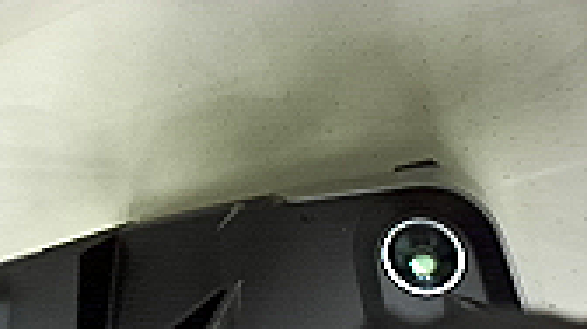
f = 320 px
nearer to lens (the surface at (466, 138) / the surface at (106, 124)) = surface at (466, 138)
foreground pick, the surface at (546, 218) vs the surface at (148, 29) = surface at (546, 218)
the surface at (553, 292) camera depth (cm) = 41.0
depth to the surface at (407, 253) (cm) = 22.4
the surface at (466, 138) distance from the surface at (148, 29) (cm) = 68.8
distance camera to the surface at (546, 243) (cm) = 42.0
